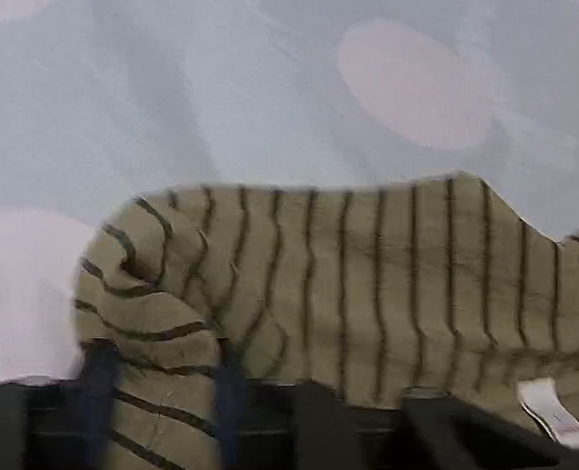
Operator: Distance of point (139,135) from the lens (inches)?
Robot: 7.5 inches.
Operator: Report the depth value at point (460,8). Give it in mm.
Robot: 274 millimetres.
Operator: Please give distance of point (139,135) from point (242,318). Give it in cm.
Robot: 7.1 centimetres.
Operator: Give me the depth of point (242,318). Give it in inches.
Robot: 6.1 inches.
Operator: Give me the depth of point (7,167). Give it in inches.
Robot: 6.7 inches.
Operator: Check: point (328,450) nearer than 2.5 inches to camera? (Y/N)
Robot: N.
